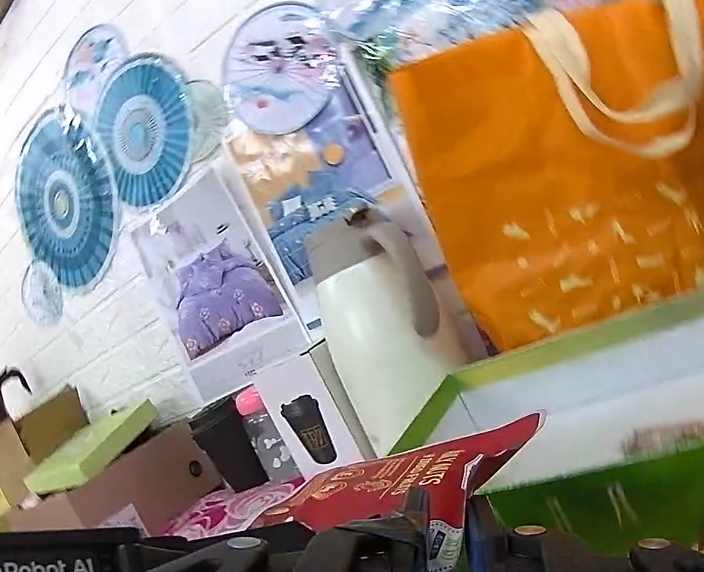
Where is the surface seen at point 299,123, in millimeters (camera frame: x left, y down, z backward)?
(63, -185, -629)

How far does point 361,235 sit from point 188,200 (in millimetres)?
302

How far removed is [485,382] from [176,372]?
0.50 m

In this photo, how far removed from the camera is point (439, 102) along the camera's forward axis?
441mm

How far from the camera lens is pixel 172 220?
74.6cm

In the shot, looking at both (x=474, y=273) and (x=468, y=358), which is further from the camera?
(x=468, y=358)

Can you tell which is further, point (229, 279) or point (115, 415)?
point (115, 415)

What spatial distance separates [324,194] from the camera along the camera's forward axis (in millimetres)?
639

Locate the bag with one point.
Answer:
(400,478)

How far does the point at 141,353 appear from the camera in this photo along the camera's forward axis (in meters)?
0.84

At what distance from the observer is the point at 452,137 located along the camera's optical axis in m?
0.45

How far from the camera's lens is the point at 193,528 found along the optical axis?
0.64 meters

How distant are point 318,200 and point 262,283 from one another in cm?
13.3

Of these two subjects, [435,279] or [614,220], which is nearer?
[614,220]

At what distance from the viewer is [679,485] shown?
22.4 cm

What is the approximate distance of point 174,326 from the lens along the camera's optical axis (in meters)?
0.77

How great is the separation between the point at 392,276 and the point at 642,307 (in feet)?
0.75

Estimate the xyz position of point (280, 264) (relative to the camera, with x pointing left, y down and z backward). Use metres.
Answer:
(0.086, -0.027, -0.687)
